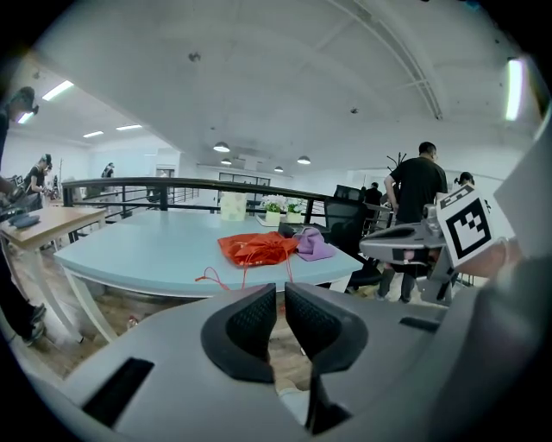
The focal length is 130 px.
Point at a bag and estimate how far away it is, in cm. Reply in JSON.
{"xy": [257, 249], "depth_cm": 33.9}
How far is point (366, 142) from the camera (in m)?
3.194
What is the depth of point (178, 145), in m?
3.406
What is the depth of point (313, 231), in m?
0.564
